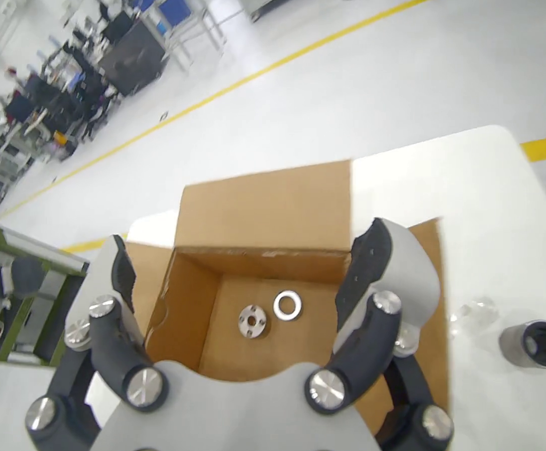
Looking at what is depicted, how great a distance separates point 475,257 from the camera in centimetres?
37.6

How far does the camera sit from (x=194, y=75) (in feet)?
9.20

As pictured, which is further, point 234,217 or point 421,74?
point 421,74

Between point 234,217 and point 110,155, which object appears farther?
point 110,155

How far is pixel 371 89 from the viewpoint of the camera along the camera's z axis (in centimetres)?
148.9

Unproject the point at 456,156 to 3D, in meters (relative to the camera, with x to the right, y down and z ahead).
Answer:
(0.332, -0.125, 0.450)

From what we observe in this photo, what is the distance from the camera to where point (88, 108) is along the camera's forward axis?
3.46m

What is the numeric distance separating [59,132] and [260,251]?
4846mm

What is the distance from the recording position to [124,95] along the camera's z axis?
3445 millimetres

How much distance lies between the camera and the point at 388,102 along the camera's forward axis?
139.0 cm

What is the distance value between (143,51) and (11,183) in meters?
3.87

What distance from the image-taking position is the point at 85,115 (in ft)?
11.26

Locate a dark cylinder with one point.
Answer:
[533, 345]

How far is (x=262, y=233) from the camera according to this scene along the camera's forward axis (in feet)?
1.11

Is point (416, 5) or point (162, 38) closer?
point (416, 5)

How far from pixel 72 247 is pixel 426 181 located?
2.87 metres

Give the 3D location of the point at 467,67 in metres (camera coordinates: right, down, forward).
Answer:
(1.041, -0.836, 1.267)

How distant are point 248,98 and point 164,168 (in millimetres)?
981
